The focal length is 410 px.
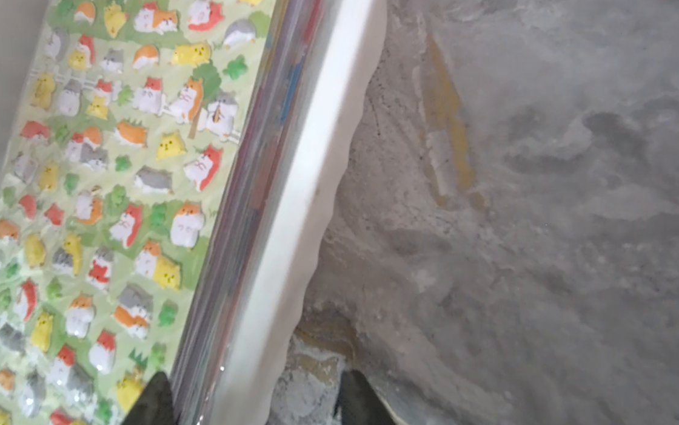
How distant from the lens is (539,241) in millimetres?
127

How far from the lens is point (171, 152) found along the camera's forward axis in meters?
0.11

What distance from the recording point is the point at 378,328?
13.7cm

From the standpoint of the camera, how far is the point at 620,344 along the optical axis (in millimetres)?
122

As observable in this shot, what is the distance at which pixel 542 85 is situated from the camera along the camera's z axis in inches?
5.05

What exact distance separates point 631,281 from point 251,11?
120mm

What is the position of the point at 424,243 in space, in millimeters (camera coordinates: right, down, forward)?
(25, 8, 135)

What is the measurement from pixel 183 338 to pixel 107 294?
30 millimetres

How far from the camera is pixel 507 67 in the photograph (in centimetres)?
13.1

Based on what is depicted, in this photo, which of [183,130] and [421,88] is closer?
[183,130]

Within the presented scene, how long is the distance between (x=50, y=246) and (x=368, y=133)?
0.377ft

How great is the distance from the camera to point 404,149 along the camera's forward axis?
138mm

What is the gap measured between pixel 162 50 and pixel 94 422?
0.11 metres

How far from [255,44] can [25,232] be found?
104 mm

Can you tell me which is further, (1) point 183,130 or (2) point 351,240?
(2) point 351,240

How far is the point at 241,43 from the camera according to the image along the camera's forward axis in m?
0.11

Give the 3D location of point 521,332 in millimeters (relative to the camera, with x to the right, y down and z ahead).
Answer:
(48, 30, 128)

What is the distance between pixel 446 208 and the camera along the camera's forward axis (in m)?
0.13

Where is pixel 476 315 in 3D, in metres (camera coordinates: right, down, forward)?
(0.038, 0.027, 0.131)

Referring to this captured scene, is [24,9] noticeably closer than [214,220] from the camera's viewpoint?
No

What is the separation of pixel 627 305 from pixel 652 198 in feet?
0.09
